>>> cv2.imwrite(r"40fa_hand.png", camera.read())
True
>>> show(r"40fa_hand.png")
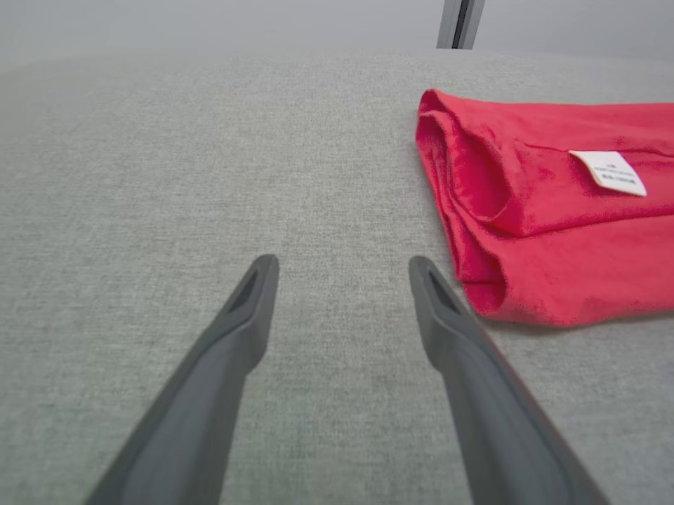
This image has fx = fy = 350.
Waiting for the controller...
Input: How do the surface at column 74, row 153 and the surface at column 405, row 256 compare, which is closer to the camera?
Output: surface at column 405, row 256
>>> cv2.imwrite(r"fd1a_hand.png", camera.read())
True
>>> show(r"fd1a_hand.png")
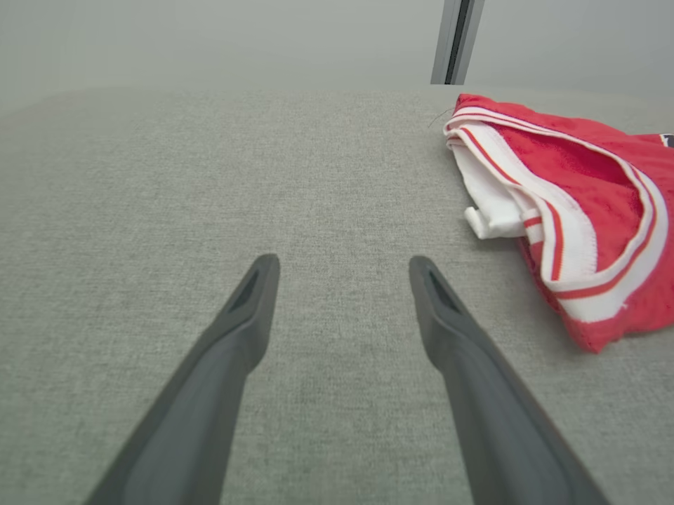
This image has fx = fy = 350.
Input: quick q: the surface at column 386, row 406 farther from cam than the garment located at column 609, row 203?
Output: No.
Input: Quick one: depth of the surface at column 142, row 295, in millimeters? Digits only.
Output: 164
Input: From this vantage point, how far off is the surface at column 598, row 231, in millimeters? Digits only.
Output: 153
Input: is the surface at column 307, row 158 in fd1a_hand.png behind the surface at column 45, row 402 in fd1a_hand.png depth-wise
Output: Yes.
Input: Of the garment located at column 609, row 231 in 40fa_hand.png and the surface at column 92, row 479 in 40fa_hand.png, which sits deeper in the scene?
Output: garment located at column 609, row 231 in 40fa_hand.png
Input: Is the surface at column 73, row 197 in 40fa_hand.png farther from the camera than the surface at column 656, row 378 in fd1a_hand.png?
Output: Yes.
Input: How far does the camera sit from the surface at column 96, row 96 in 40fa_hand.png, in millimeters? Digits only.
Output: 261
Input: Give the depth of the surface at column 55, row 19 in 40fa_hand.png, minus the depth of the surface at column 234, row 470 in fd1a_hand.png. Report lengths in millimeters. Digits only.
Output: 449
